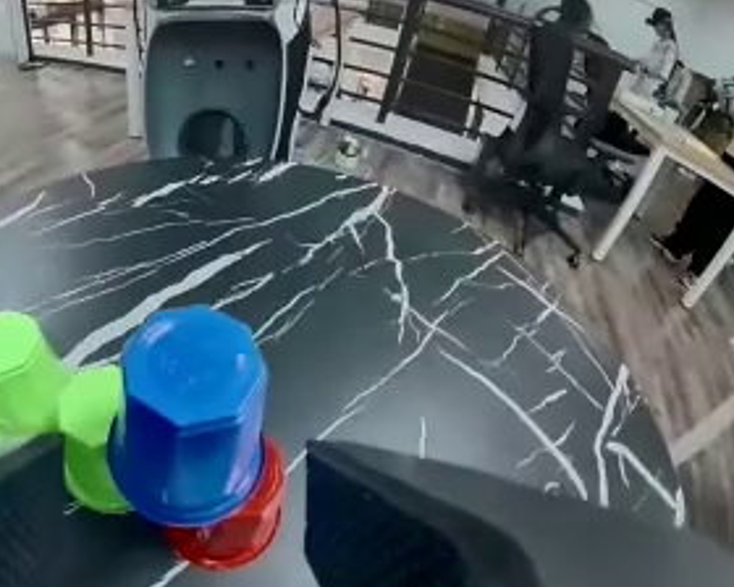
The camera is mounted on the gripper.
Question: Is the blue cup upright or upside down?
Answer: Upside down

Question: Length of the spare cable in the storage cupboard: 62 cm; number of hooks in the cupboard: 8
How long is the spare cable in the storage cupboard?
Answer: The spare cable is 62 cm long.

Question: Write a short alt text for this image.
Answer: Colourful plastic cups on a black marble-patterned table, seen from a gripper's camera.

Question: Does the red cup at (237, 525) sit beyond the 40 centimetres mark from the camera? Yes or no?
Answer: No.

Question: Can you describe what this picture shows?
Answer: Green, blue and red plastic cups sit upside down on a round black table with white marble-like veins, with an office chair, a desk and people in the background.

